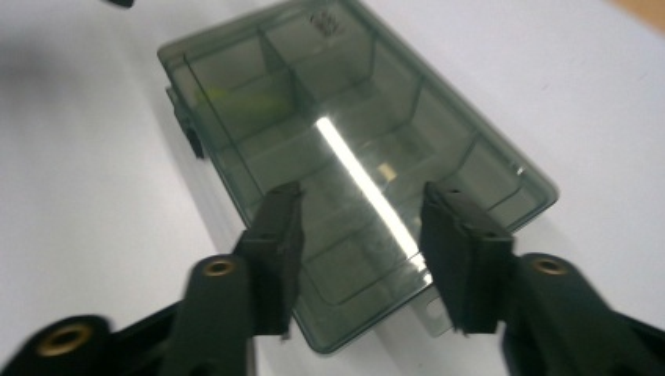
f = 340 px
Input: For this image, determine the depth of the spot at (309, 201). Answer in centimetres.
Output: 20.9 centimetres
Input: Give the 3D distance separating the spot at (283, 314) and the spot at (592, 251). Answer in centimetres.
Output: 19.7 centimetres
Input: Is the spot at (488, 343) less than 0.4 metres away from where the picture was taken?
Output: Yes
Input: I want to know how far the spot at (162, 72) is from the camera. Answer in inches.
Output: 10.5 inches
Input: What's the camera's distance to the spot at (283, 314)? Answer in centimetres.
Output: 7.5 centimetres
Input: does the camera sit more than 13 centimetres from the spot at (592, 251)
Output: Yes
